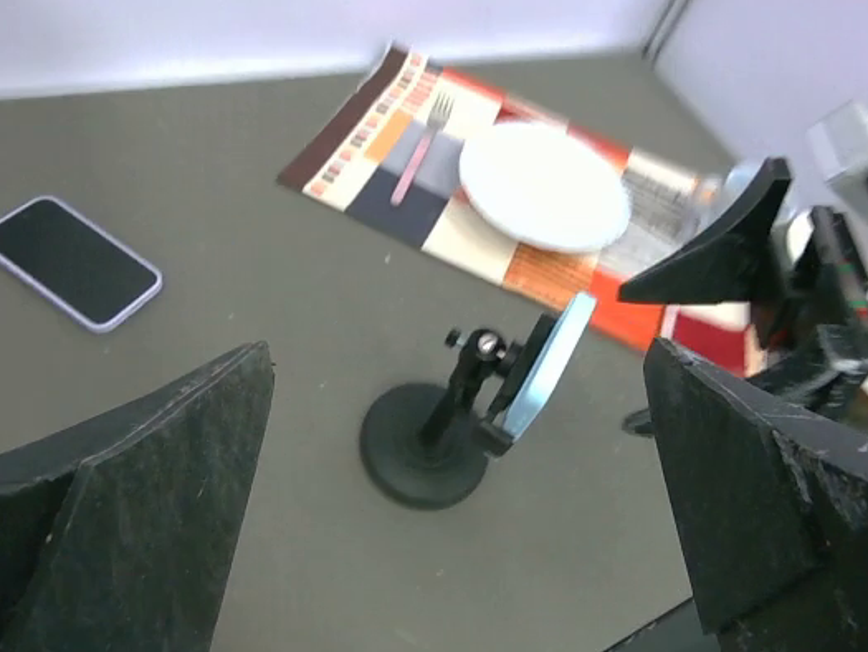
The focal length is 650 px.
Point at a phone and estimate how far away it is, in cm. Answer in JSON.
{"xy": [96, 278], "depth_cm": 56.5}
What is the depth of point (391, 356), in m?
0.607
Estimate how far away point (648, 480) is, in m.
0.598
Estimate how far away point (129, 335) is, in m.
0.554
